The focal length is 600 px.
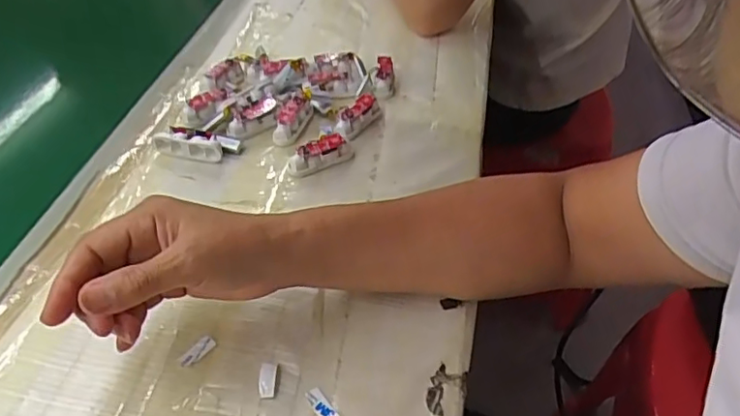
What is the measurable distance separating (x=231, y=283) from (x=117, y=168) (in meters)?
0.260

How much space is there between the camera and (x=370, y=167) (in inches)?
21.11

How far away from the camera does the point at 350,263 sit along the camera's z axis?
1.263ft

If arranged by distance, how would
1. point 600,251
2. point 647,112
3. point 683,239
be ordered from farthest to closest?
point 647,112 > point 600,251 > point 683,239

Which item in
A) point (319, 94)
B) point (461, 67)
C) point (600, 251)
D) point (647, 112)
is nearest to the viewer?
point (600, 251)

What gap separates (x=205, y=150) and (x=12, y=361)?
0.745ft

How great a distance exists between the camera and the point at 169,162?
53.0 centimetres

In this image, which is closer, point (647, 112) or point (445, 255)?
point (445, 255)

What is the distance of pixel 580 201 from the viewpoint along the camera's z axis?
0.401 m

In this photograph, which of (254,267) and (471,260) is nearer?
(254,267)

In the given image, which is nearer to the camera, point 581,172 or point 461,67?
point 581,172

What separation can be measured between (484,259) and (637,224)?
98 mm

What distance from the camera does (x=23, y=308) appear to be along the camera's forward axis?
0.416 metres

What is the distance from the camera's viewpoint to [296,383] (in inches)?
14.87

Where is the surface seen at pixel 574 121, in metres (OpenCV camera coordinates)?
(0.365, -0.155, 1.069)

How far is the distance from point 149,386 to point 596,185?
0.315m

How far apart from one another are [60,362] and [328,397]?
0.176 meters

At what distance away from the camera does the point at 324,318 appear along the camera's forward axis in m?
0.414

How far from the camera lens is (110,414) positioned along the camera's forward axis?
361mm

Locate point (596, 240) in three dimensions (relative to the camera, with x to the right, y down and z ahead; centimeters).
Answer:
(14.8, 2.1, 39.2)

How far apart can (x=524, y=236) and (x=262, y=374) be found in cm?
19.4

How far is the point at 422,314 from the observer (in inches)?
16.64

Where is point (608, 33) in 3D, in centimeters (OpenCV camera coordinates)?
(36.2, -26.5, 90.8)
